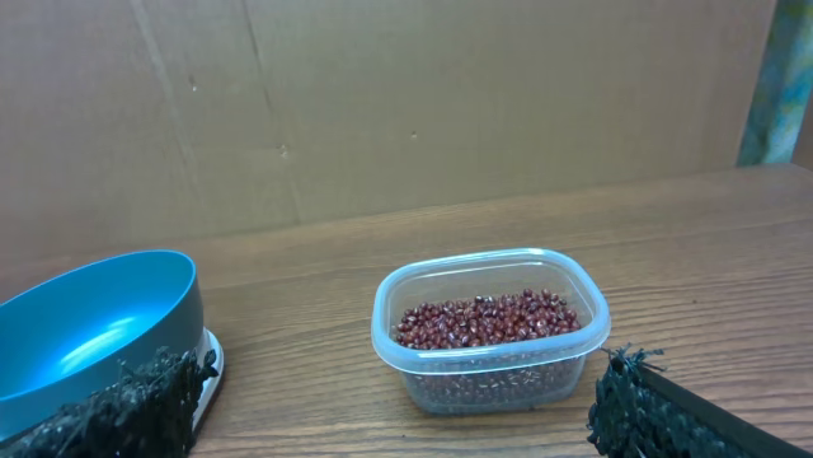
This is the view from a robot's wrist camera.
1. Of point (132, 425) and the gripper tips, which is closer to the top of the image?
The gripper tips are nearer the top of the image than point (132, 425).
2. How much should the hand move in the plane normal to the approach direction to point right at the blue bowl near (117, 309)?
Move the gripper 26.3 cm to the left and 15.3 cm down.
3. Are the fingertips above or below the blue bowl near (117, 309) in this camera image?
In the camera image, the fingertips are below the blue bowl near (117, 309).
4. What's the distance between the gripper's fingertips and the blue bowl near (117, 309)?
It's 38.4 cm.
